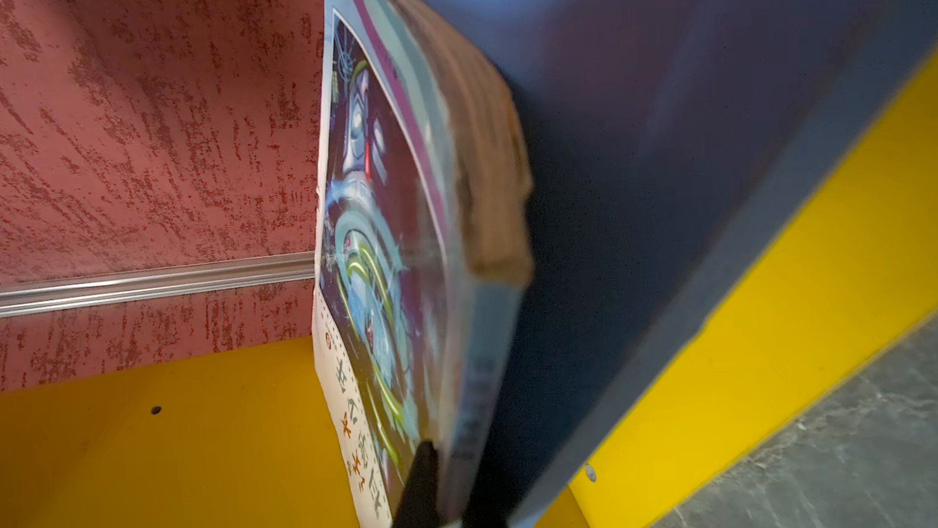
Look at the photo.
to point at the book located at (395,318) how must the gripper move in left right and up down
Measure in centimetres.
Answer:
Just 1.3 cm left and 0.7 cm up.
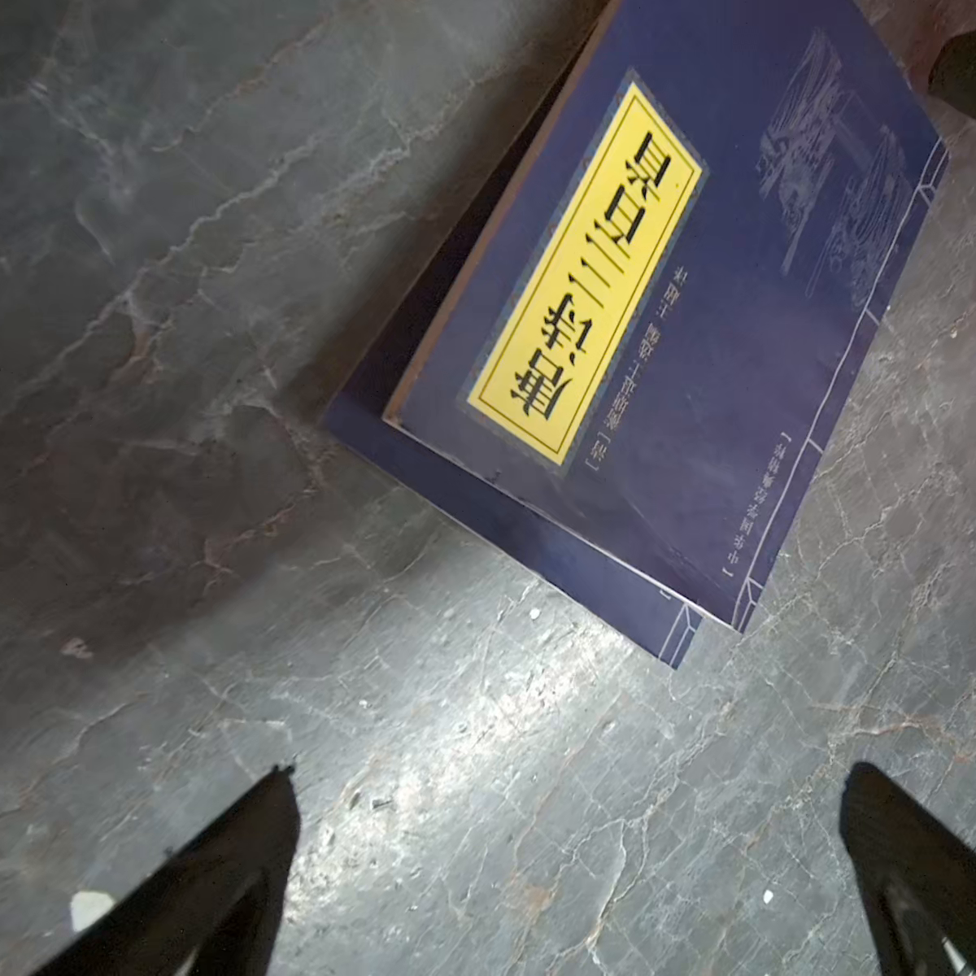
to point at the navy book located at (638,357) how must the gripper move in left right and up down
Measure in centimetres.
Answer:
Just 2.1 cm right and 4.9 cm up.
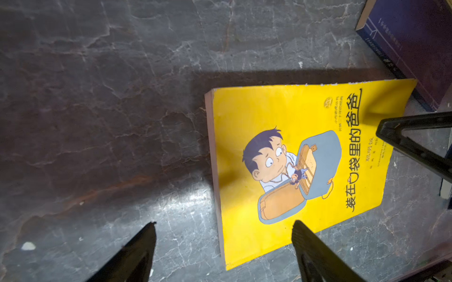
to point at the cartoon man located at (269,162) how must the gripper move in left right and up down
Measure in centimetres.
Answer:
Just 3.9 cm right and 1.3 cm up.
